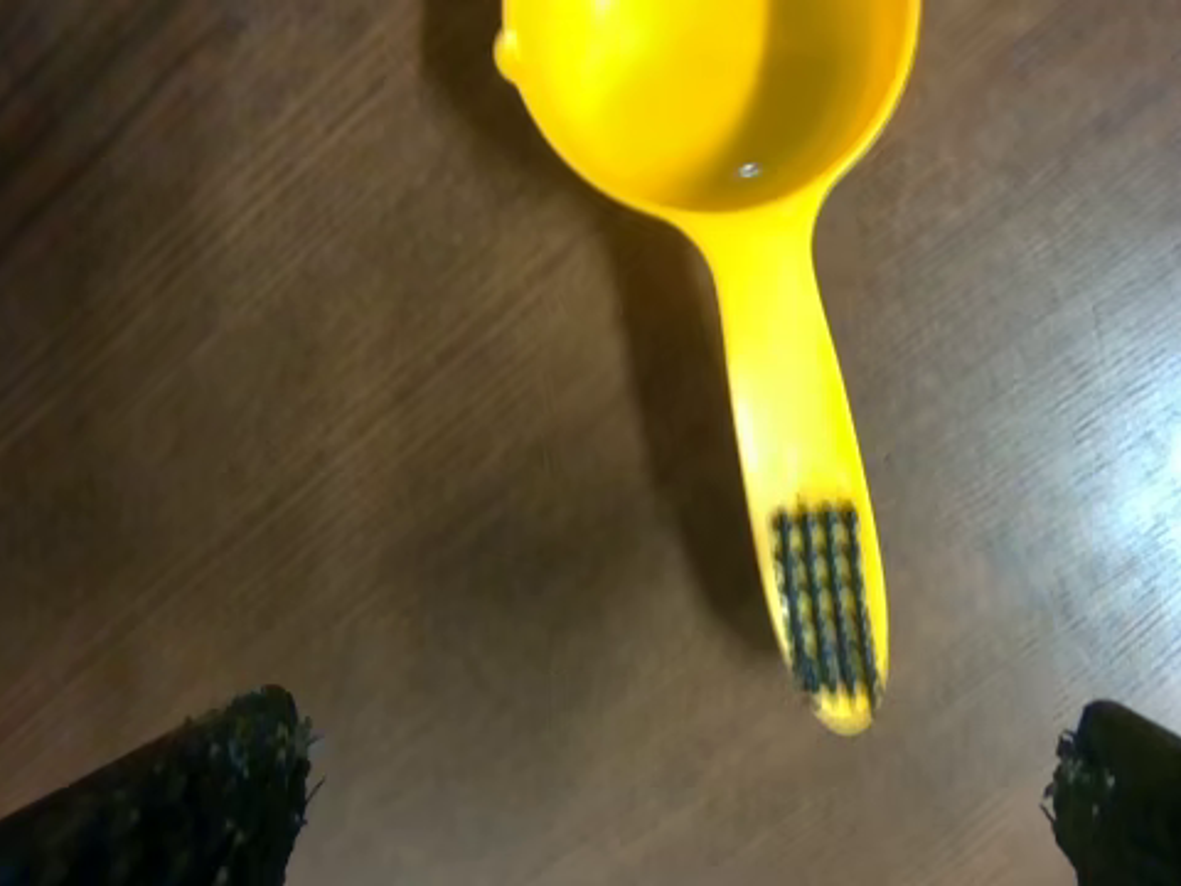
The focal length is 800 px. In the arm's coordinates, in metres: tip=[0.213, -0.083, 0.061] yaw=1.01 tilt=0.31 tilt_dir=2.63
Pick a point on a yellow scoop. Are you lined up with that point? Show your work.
Yellow scoop: at (712, 102)
Where the gripper would land: (699, 566)
Offset right in the image ≈ 0.002 m
Offset up in the image ≈ 0.093 m
Image right, in the arm's axes = (cos(yaw), sin(yaw)) = (cos(1.01), sin(1.01)) = (0.532, 0.847)
Image up, in the arm's axes = (-sin(yaw), cos(yaw)) = (-0.847, 0.532)
Move = offset right × image right + offset up × image up = 0.002 × (0.532, 0.847) + 0.093 × (-0.847, 0.532) = (-0.078, 0.051) m
Target = tip + move = (0.213, -0.083) + (-0.078, 0.051) = (0.135, -0.032) m
Distance to move = √((-0.078)² + 0.051²) = 0.093 m
Lined up (within 0.02 m)? 0.093 ≥ 0.02, so no
